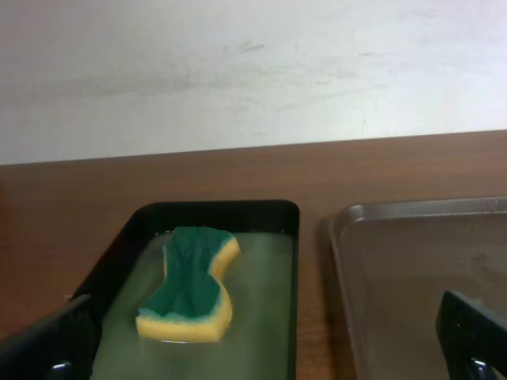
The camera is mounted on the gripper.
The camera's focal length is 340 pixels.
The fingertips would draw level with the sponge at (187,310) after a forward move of 13.6cm.
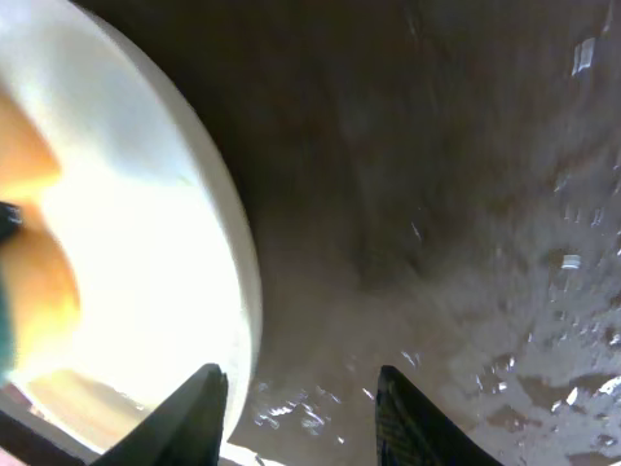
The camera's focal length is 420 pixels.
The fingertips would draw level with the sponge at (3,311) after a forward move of 6.3cm.
